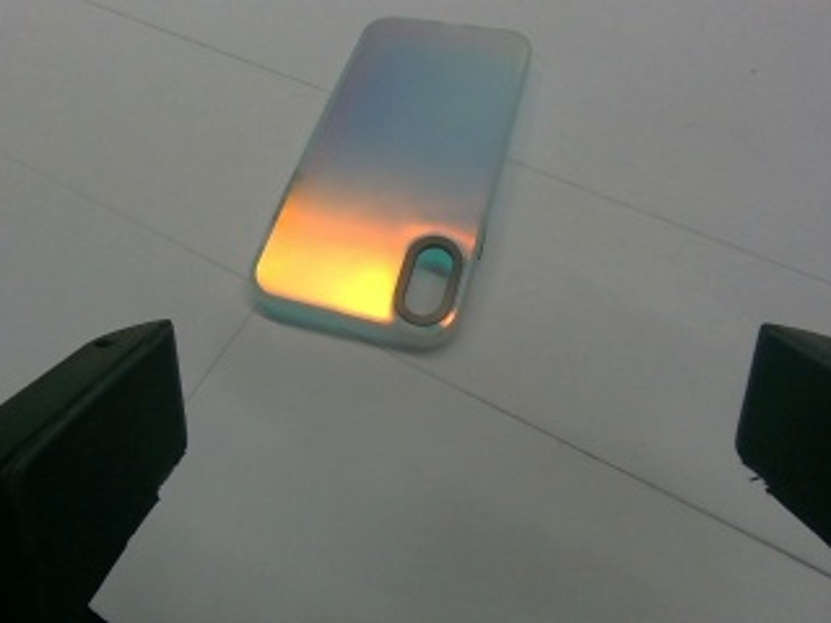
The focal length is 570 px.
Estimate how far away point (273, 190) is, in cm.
22.4
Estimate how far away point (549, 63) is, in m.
0.24
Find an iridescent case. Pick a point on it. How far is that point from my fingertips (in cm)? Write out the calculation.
Where the fingertips would meet: pixel (451, 344), depth ≈ 11.2 cm
Iridescent case: pixel (375, 240), depth ≈ 20.7 cm
Ahead = object depth - fingertip depth = 20.7 - 11.2 = 9.5 cm
Right of the fingertips ≈ -2.0 cm
Down from the fingertips ≈ -3.2 cm
Straight-line distance = √(ahead² + right² + down²) = √(9.5² + (-2.0)² + (-3.2)²) = 10.2 cm
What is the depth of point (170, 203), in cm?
22.4
